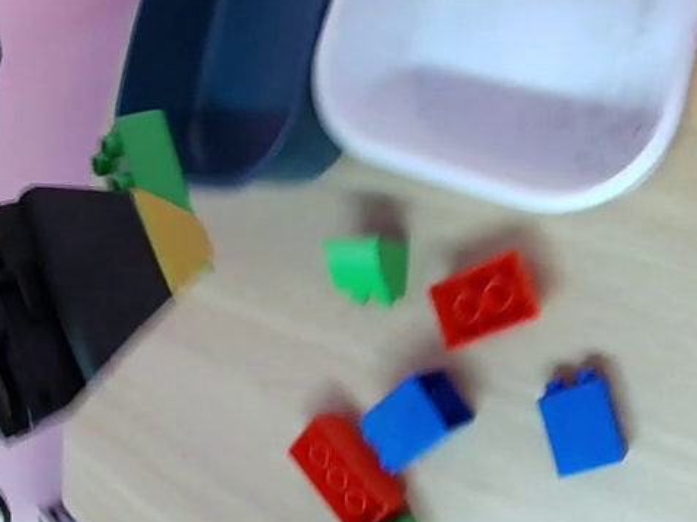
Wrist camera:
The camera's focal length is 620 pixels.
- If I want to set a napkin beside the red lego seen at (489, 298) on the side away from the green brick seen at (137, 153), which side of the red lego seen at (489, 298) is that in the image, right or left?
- Right.
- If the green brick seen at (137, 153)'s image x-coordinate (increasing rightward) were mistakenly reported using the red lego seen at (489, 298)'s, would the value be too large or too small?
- Too large.
